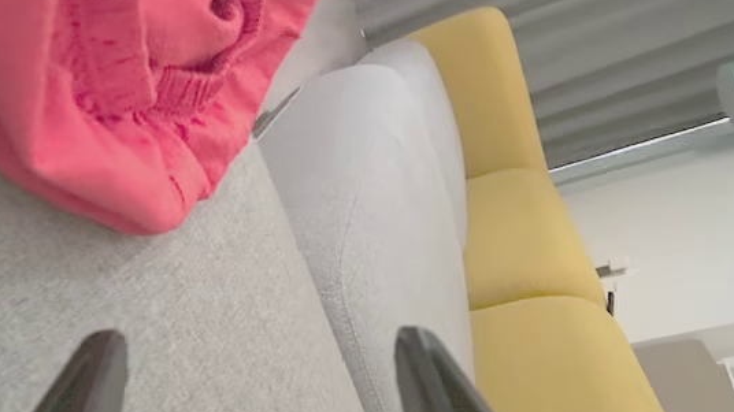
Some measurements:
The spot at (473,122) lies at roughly 2.924m from the camera.
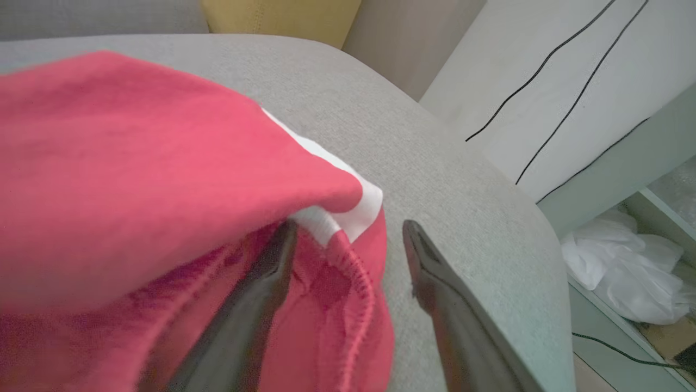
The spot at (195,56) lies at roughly 0.224m from the camera.
